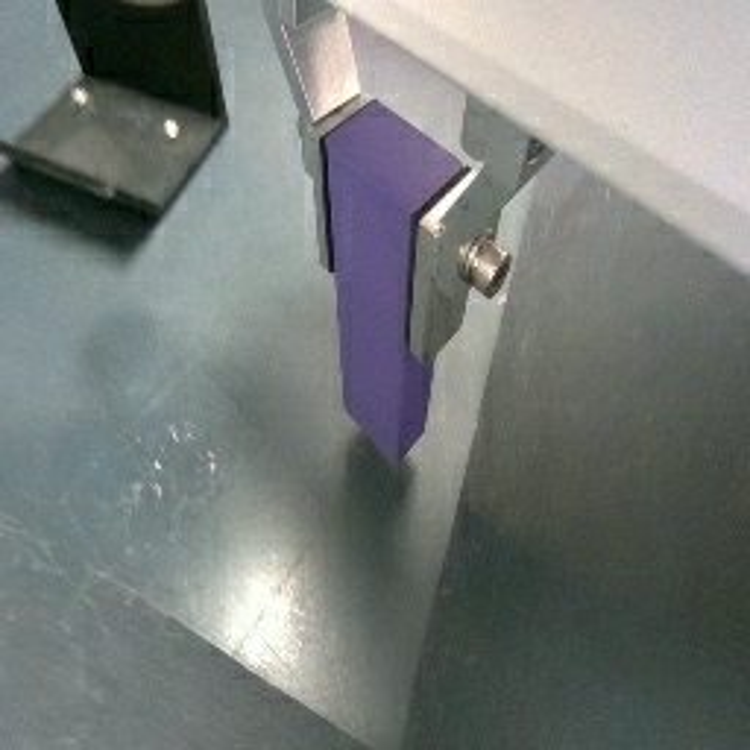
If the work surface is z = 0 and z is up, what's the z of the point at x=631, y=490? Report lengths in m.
It's 0.062 meters up.
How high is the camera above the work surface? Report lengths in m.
It's 0.190 meters up.
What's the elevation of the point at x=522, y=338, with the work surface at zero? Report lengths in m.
Its height is 0.020 meters.
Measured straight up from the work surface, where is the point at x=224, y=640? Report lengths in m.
Its height is 0.000 meters.
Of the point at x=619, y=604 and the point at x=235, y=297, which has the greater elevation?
The point at x=619, y=604 is higher.
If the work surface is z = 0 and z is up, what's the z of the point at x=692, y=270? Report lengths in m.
Its height is 0.074 meters.
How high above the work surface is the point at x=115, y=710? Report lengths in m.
Its height is 0.033 meters.
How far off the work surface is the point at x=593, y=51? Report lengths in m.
Its height is 0.158 meters.
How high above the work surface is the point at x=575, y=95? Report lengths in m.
It's 0.155 meters up.
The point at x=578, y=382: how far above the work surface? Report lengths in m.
It's 0.045 meters up.
